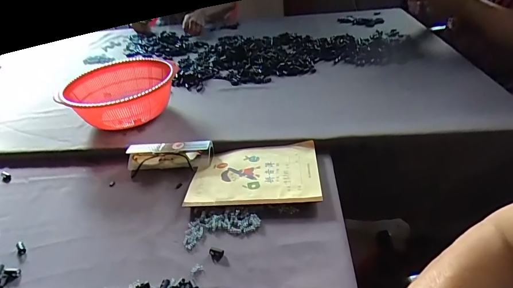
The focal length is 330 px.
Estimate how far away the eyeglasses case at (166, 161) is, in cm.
59.0
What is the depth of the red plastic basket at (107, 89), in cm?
71.4
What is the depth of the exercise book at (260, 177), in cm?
54.0
